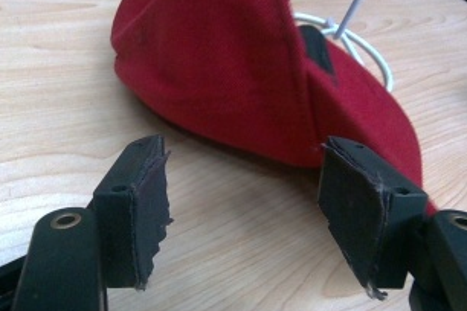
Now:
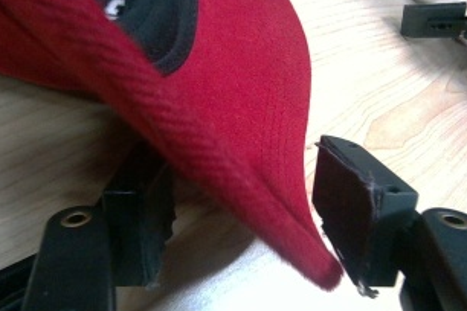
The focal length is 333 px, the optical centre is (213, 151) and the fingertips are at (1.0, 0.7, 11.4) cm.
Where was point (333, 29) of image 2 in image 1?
[433, 120]
